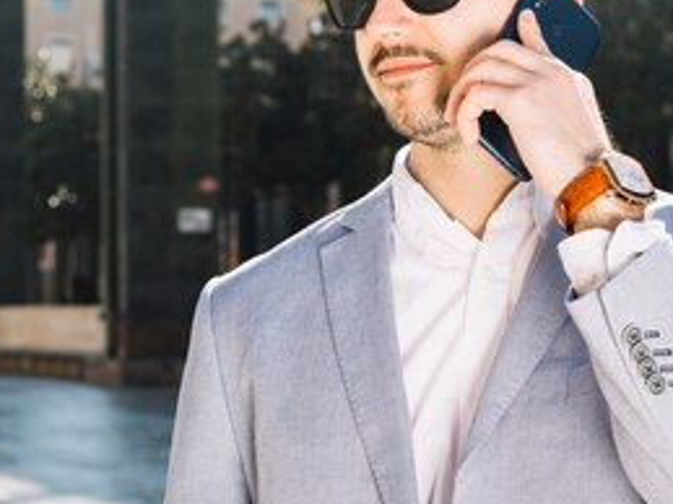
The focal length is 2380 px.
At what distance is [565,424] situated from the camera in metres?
2.38

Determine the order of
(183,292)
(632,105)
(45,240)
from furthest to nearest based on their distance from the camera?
(45,240) > (632,105) > (183,292)

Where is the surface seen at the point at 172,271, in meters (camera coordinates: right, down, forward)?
(-2.13, 0.25, 30.98)

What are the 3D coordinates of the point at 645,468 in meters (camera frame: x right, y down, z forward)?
(0.29, 0.21, 2.27)

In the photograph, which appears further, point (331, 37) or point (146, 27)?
point (331, 37)

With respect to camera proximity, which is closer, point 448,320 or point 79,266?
point 448,320

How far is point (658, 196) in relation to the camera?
245 centimetres

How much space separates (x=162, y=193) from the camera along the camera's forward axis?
31008mm

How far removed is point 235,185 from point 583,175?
40499mm

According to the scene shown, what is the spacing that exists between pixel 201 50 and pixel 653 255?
29.1 meters

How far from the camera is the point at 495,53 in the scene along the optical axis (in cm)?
236

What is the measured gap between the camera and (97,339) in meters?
33.9

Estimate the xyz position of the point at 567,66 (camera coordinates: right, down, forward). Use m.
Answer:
(0.23, -0.19, 2.40)

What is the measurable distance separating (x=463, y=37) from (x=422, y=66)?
52mm

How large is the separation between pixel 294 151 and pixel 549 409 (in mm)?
39667

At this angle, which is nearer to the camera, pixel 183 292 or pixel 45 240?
pixel 183 292

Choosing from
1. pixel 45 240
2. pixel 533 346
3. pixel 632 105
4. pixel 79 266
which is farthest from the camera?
pixel 79 266

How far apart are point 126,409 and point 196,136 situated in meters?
5.67

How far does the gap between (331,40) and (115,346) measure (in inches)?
509

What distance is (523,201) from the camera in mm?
2517

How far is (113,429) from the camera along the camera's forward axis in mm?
22995

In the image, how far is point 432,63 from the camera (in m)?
2.46

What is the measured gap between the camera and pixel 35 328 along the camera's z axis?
120ft
